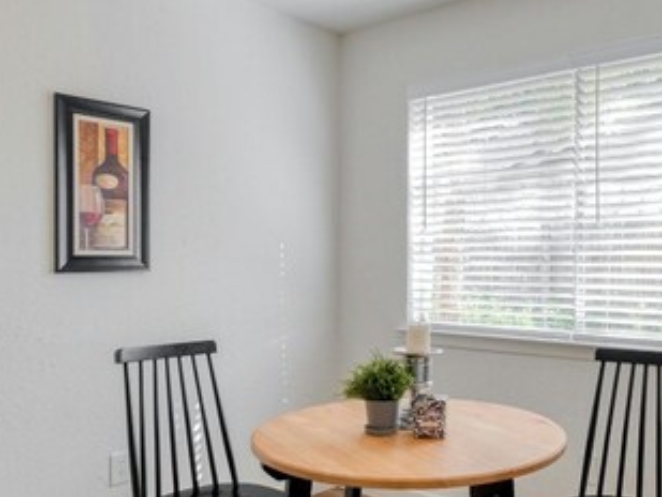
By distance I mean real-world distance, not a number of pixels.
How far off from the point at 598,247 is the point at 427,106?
1.19 meters

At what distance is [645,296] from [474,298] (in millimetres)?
876

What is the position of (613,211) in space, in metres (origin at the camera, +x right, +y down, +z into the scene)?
(1.15, -0.15, 2.65)

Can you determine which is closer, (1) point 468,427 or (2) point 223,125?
(1) point 468,427

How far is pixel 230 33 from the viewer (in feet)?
11.1

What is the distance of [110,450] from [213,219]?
1.08 metres

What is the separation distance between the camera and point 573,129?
2812 millimetres

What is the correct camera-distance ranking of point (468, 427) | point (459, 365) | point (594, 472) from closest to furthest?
point (468, 427) → point (594, 472) → point (459, 365)

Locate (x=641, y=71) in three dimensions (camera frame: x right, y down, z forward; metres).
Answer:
(1.22, -0.70, 2.57)

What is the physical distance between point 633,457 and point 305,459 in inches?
60.4

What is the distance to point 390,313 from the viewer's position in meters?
3.59

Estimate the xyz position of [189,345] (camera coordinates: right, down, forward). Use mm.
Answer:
(-477, 343, 2515)

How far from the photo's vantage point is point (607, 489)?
8.65ft

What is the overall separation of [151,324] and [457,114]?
5.53 feet

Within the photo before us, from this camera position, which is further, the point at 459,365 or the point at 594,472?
the point at 459,365

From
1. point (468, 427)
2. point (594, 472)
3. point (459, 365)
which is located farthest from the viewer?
point (459, 365)

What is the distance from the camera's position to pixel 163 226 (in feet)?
10.3

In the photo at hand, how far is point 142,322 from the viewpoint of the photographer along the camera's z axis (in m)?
3.08

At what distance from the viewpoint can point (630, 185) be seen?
2.59 metres

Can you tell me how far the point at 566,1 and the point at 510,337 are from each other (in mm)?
1480

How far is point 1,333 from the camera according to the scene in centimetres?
271

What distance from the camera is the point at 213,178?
10.9 ft

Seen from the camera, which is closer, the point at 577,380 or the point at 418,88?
the point at 577,380
